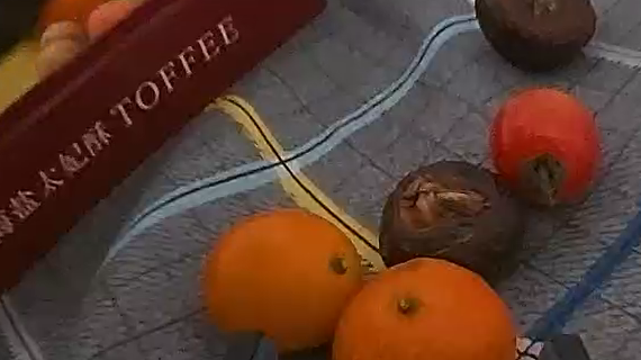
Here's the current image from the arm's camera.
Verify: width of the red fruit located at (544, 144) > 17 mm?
yes
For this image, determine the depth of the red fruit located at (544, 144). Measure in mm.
Estimated at 173 mm.
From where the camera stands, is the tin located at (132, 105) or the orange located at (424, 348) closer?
The orange, by the look of it.
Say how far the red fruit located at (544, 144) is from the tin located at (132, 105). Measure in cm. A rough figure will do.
Roughly 14 cm.
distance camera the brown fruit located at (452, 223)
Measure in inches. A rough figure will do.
7 in.
